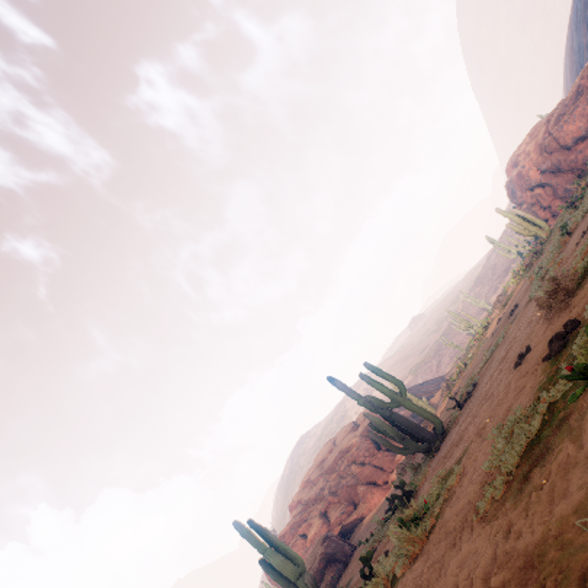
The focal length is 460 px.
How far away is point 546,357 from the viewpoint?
5522 millimetres

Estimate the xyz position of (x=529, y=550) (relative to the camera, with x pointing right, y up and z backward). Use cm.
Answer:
(146, -159, -261)

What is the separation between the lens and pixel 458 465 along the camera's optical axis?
715cm

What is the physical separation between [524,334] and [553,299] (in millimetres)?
2943

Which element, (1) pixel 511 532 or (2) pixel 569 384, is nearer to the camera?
(1) pixel 511 532

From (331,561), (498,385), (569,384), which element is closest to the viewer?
(569,384)

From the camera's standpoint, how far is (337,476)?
80.6ft

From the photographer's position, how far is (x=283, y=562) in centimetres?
1148

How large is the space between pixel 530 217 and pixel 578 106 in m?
9.92

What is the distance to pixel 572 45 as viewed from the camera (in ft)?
221

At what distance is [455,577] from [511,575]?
127 cm

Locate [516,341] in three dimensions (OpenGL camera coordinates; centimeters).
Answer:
(501, -113, -1017)

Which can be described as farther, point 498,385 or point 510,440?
point 498,385

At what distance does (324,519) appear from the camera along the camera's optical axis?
74.9 feet

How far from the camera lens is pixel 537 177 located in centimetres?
3118

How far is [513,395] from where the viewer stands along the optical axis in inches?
250

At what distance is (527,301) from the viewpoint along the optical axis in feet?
45.1

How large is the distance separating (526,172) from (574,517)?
112 ft

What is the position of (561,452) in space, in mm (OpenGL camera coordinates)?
(1912, -1137, -3102)

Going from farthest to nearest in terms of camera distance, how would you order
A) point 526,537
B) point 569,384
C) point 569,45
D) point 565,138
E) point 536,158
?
point 569,45 → point 536,158 → point 565,138 → point 569,384 → point 526,537

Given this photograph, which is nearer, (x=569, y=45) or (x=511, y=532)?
(x=511, y=532)

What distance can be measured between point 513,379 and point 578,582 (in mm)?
5656

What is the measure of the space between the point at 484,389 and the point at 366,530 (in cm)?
1105
